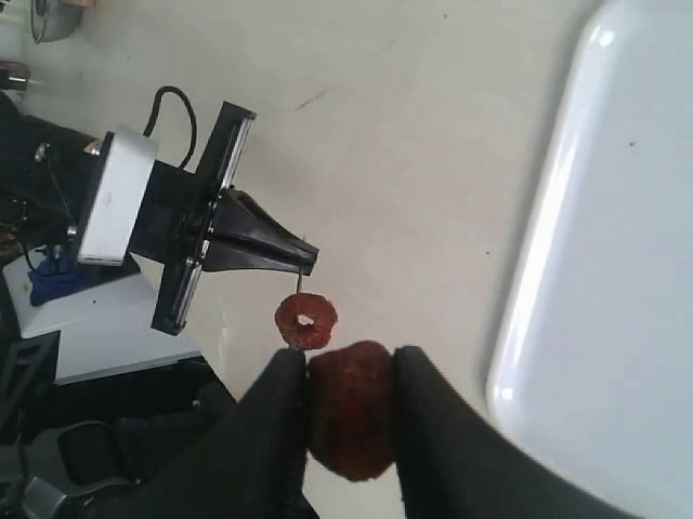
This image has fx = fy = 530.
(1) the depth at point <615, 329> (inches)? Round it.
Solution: 11
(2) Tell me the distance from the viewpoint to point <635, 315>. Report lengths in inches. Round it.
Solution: 11
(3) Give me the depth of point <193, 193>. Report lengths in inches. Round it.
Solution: 13
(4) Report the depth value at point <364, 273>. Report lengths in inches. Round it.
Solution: 17
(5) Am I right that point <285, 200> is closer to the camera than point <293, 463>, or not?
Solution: No.
